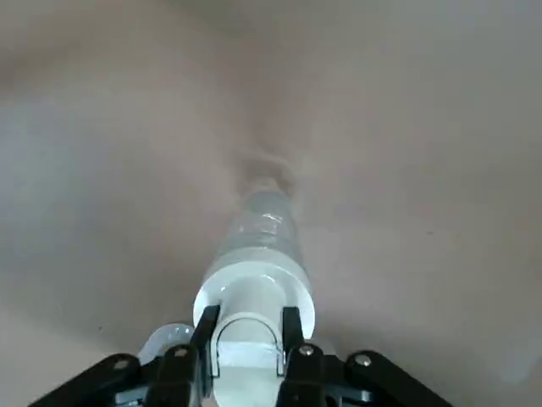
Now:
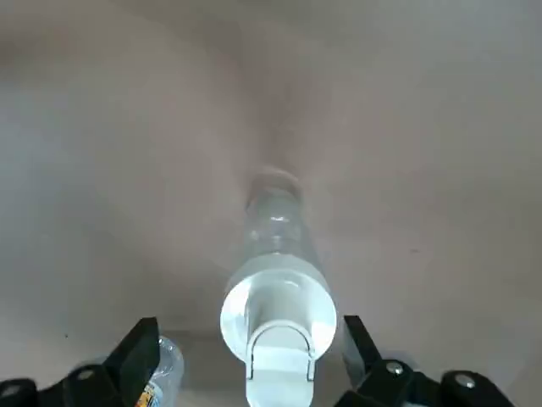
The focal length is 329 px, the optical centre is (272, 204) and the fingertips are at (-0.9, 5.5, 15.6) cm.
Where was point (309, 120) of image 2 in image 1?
[303, 109]
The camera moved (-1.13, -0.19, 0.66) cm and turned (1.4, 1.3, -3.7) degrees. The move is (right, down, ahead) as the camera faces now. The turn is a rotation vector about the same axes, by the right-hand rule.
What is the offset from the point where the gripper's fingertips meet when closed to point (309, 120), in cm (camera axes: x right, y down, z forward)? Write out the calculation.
Match in image 1: (303, 109)
Lens distortion: small
Corrected for the turn = (303, 109) rotated by (-1.4, -1.3, 3.7) degrees = (301, 120)
Shift in x = 301 - 309 = -8 px, too small to triangulate
Depth by eye: about 36.1 cm
Right of the camera = (x - centre x) * depth / focal length = (309 - 272) * 36.1 / 329 = 4.1 cm
Down from the camera = (y - centre y) * depth / focal length = (120 - 204) * 36.1 / 329 = -9.2 cm
From the fingertips = (right, down, depth) - fingertips = (4.1, -9.2, 36.1) - (-0.9, 5.5, 15.6) = (5.0, -14.7, 20.5) cm
Would closing now pinch that exact spot? no
